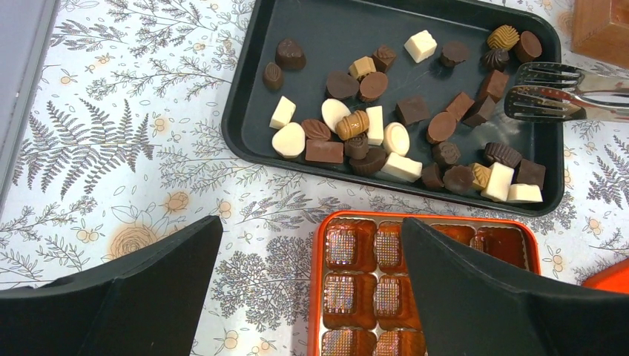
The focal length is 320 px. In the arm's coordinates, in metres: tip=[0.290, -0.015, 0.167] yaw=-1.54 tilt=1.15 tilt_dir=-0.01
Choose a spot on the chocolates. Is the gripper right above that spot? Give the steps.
Chocolates: pixel (374, 124)
Where the gripper would land: (299, 246)
Error right in the picture ~ 0.072 m
Error up in the picture ~ 0.117 m
Picture right, in the arm's axes = (cos(yaw), sin(yaw)) = (cos(-1.54), sin(-1.54)) = (0.031, -1.000)
Picture up, in the arm's axes = (-sin(yaw), cos(yaw)) = (1.000, 0.031)
Move = error right * picture right + error up * picture up = 0.072 * (0.031, -1.000) + 0.117 * (1.000, 0.031) = (0.119, -0.068) m
Goal = tip + move = (0.290, -0.015) + (0.119, -0.068) = (0.409, -0.083) m
Length of the move = sqrt(0.119**2 + (-0.068)**2) = 0.137 m
Lined up (within 0.02 m)? 0.137 >= 0.02, so no
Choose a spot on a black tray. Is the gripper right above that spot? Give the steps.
Black tray: pixel (327, 22)
Where the gripper would land: (299, 246)
Error right in the picture ~ 0.029 m
Error up in the picture ~ 0.251 m
Picture right, in the arm's axes = (cos(yaw), sin(yaw)) = (cos(-1.54), sin(-1.54)) = (0.031, -1.000)
Picture up, in the arm's axes = (-sin(yaw), cos(yaw)) = (1.000, 0.031)
Move = error right * picture right + error up * picture up = 0.029 * (0.031, -1.000) + 0.251 * (1.000, 0.031) = (0.252, -0.021) m
Goal = tip + move = (0.290, -0.015) + (0.252, -0.021) = (0.542, -0.036) m
Length of the move = sqrt(0.252**2 + (-0.021)**2) = 0.253 m
Lined up (within 0.02 m)? 0.253 >= 0.02, so no
